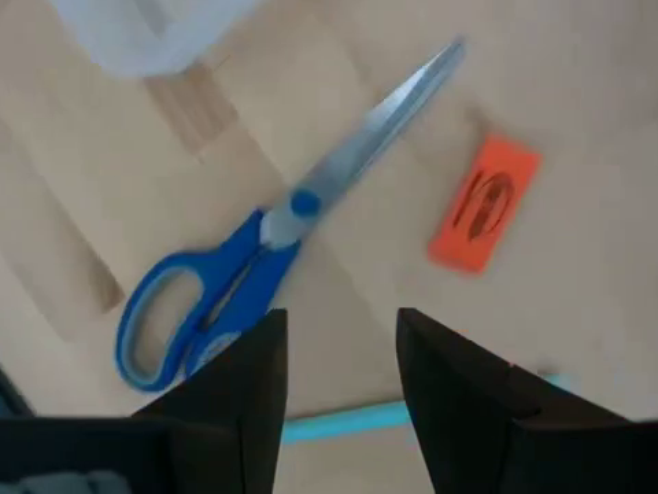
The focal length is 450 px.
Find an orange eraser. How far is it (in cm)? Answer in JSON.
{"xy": [485, 202], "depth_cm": 16.0}
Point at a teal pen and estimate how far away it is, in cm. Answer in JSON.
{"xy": [336, 420], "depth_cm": 19.6}
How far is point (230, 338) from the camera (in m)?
0.188
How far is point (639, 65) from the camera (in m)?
0.146
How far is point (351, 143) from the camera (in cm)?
16.9
